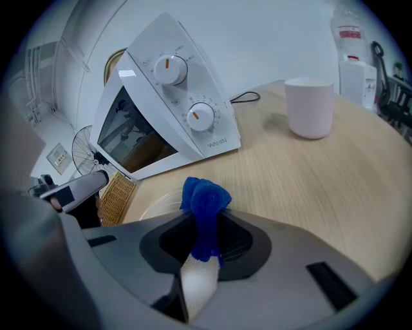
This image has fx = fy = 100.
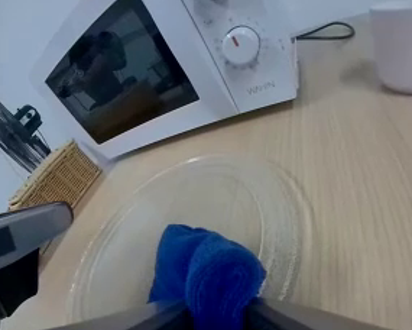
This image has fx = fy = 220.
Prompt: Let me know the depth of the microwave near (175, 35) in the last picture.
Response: 24.9 centimeters

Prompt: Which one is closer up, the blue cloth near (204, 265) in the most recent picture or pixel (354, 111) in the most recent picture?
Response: The blue cloth near (204, 265) in the most recent picture

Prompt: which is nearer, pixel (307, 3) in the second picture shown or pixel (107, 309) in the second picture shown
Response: Pixel (107, 309) in the second picture shown

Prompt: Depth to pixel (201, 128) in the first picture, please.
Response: 13.9 centimeters

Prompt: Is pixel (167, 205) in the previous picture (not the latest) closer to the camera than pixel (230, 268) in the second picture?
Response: No

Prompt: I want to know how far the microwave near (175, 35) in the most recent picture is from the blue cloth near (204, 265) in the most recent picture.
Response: 25.8 centimeters

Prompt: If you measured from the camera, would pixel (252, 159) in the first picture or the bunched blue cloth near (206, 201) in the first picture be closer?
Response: The bunched blue cloth near (206, 201) in the first picture

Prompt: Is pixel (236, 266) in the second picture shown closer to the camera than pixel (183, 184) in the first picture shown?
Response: Yes

